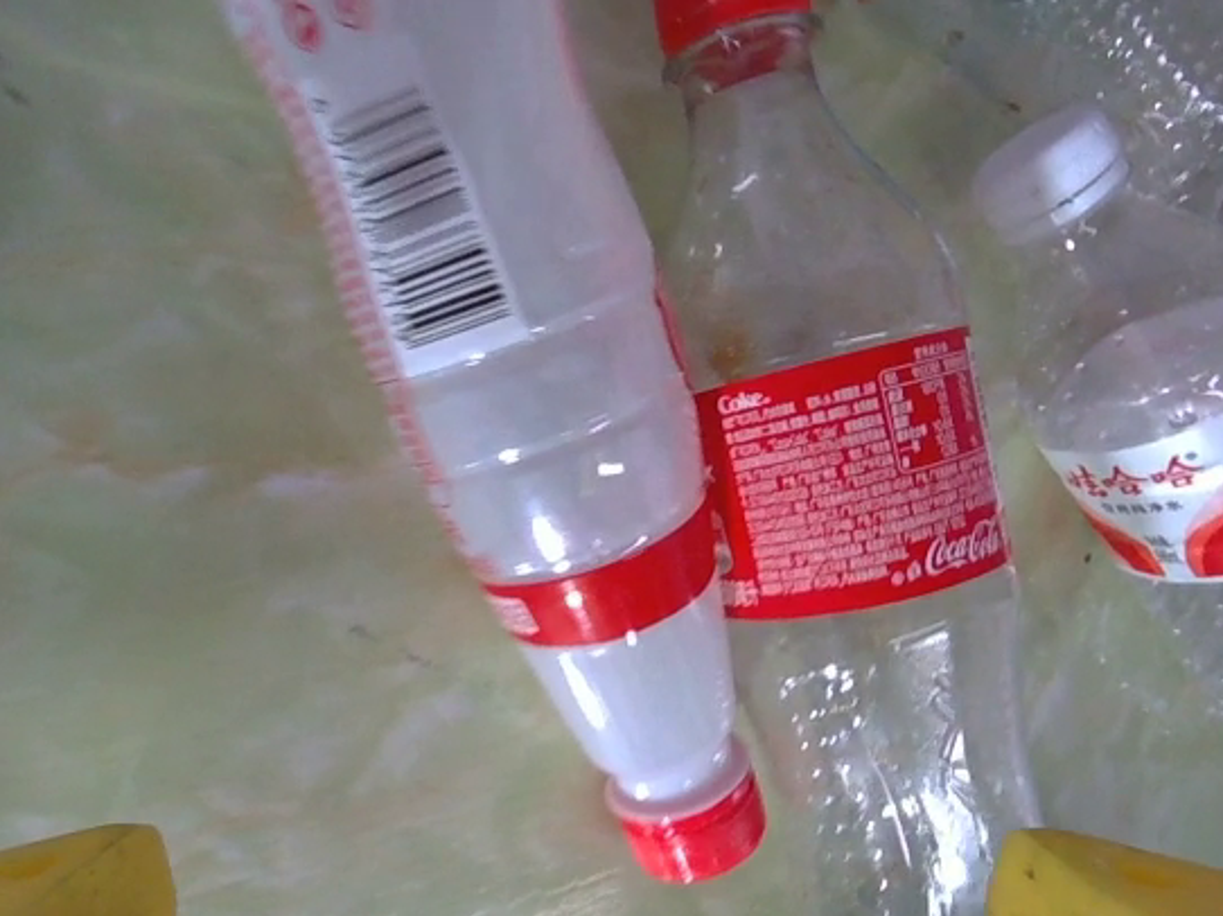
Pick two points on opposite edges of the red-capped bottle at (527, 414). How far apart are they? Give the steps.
True size ≈ 4.6 cm
Edge pixels: (416, 461), (672, 355)
Size in the image = √((672 - 416)² + (461 - 355)²) = 277 px
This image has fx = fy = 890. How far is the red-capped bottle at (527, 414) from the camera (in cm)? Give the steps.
Depth = focal length · true size / size in the image = 890 · 4.6 / 277 = 14.8 cm
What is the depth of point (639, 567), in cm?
15.1
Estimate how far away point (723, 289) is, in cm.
17.1
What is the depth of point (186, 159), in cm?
16.3
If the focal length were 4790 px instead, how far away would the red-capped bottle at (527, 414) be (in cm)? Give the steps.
Depth = focal length · true size / size in the image = 4790 · 4.6 / 277 = 79.5 cm
